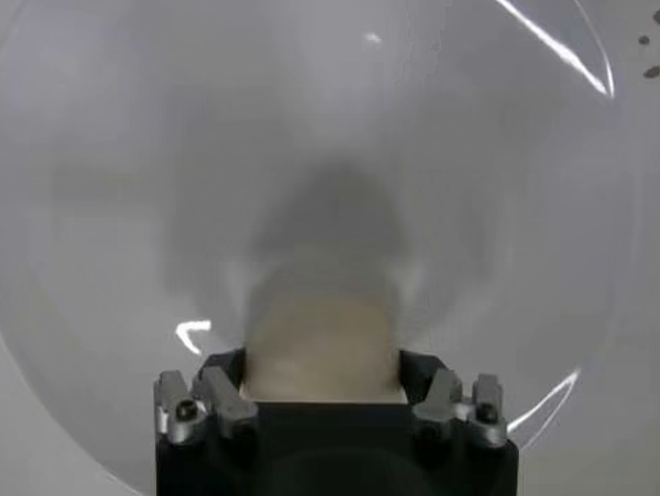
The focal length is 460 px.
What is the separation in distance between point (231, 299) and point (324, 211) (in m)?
0.067

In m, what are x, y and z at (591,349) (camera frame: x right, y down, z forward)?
(0.143, 0.056, 0.260)

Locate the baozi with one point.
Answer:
[317, 335]

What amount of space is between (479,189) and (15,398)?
0.874ft

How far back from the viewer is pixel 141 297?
0.228 m

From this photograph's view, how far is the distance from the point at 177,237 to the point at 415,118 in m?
0.138

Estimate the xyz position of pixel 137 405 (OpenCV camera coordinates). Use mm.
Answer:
(-98, 80, 225)

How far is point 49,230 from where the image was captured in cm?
21.6

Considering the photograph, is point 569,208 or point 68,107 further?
point 569,208

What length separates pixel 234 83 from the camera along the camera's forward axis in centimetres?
23.1

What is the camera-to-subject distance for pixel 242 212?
23.5 cm

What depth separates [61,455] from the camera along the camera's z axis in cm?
22.9

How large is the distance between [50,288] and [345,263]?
0.487ft

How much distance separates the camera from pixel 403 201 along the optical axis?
0.803 ft

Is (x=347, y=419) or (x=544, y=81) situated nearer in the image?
(x=347, y=419)

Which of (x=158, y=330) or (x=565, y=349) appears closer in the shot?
(x=158, y=330)

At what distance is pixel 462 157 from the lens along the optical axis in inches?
9.71

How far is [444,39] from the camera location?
0.241 metres
